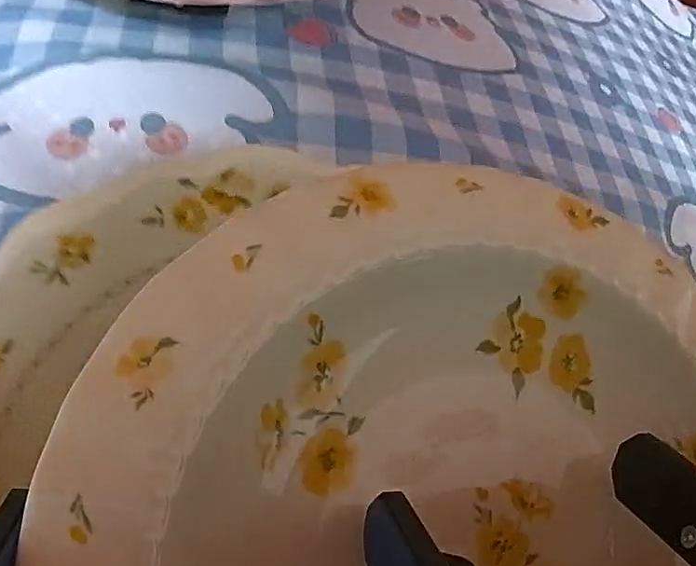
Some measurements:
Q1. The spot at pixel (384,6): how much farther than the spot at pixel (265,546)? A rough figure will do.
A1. about 7 inches

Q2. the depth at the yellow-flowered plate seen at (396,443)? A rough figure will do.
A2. about 5 inches

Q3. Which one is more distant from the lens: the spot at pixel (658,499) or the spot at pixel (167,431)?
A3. the spot at pixel (658,499)

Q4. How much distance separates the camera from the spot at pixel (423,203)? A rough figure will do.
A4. about 5 inches

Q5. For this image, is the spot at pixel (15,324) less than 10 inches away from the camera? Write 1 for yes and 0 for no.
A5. 1

